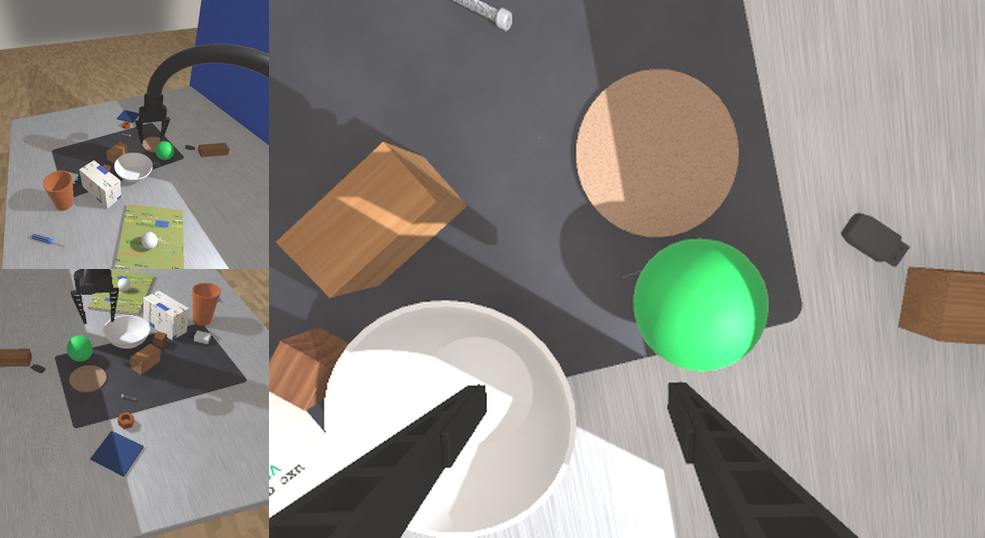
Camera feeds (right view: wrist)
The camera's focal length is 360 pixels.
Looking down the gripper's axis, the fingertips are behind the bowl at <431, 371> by 9.5 centimetres.
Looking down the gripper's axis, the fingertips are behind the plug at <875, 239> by 8.9 centimetres.
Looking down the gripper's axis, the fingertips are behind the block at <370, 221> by 6.1 centimetres.
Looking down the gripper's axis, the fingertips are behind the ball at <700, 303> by 3.3 centimetres.
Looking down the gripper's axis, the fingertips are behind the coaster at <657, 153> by 9.4 centimetres.
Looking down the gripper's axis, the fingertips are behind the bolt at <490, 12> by 9.1 centimetres.
